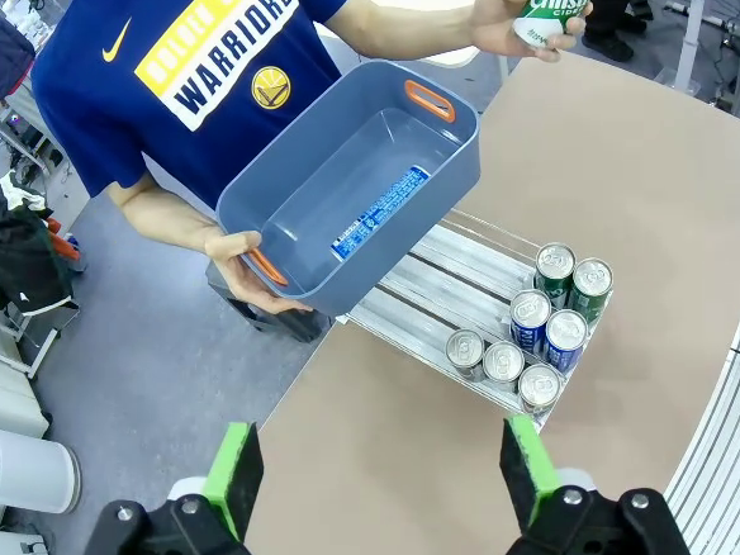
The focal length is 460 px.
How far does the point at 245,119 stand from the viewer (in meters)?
0.63

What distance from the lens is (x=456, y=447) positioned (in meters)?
0.63

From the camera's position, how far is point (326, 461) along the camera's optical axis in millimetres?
686

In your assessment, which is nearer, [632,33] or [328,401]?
[328,401]

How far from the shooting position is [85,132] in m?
0.53

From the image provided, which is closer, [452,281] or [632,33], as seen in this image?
[452,281]

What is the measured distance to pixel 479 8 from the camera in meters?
0.50

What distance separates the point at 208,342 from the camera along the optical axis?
76.56 inches

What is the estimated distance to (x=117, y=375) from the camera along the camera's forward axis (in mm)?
2036

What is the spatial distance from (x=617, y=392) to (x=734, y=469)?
32.3 cm

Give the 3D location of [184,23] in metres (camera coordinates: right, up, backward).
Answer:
(-0.244, 0.332, -0.499)

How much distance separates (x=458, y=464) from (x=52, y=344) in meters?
2.67

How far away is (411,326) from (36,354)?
2713mm

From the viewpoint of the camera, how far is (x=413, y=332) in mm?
722

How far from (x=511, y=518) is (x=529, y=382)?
0.22 metres

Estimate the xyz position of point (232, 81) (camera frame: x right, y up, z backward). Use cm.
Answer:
(-19.5, 27.6, -58.5)

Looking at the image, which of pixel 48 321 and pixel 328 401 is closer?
pixel 328 401
